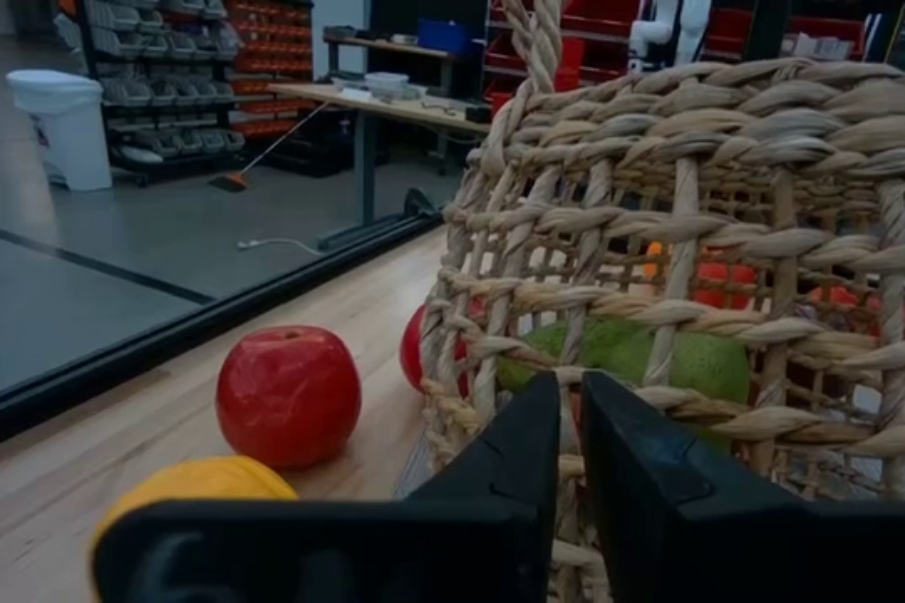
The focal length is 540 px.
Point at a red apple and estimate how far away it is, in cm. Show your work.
Position in the image: (287, 391)
Edge pixels: (217, 396), (361, 396)
Span in pixels = 361 - 217 = 144 px
Physical span ~ 7.9 cm
Distance = focal length * physical span / span in pixels = 540 * 7.9 / 144 = 29.6 cm
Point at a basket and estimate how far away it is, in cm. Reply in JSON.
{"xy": [872, 159], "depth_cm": 10.3}
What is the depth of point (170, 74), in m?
3.180
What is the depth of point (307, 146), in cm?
377.6
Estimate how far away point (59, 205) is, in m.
2.688
